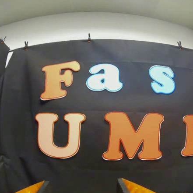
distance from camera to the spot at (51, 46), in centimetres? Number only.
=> 112.9
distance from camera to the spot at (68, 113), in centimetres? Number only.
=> 86.8
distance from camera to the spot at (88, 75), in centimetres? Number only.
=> 96.7
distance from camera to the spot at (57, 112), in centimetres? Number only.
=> 87.7
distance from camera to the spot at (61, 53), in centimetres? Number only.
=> 107.7
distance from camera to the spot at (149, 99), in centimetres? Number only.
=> 86.2
